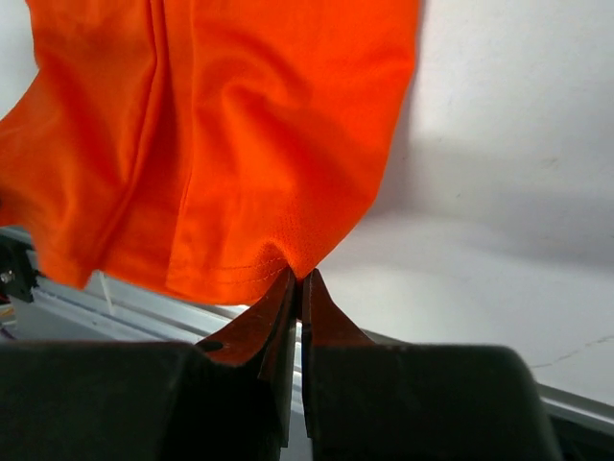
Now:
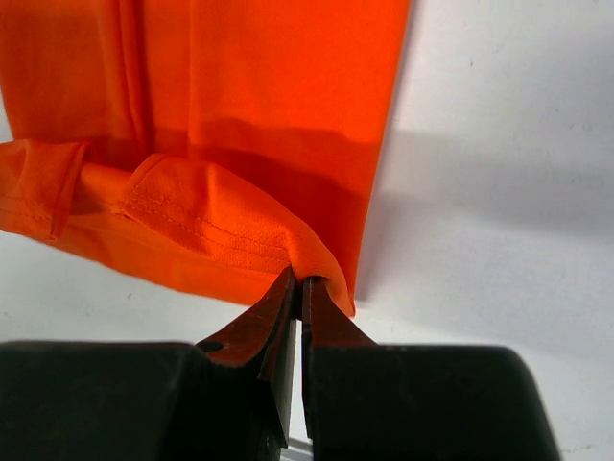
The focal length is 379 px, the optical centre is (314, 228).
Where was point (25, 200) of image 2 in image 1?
moved
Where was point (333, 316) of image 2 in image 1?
on the gripper
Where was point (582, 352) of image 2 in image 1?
out of view
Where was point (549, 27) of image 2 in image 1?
out of view
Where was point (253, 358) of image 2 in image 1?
on the gripper
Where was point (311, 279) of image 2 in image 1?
on the gripper
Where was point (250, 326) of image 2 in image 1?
on the gripper
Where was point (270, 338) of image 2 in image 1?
on the gripper
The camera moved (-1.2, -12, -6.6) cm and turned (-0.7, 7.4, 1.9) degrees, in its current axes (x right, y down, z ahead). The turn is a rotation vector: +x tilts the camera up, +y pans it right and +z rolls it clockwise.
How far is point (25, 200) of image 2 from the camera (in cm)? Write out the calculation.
Match in image 1: it moved, so can't triangulate
Estimated depth ≈ 18.6 cm
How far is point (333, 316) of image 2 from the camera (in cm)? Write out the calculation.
Match in image 1: it moves with the camera, so can't triangulate
Estimated depth ≈ 9.4 cm
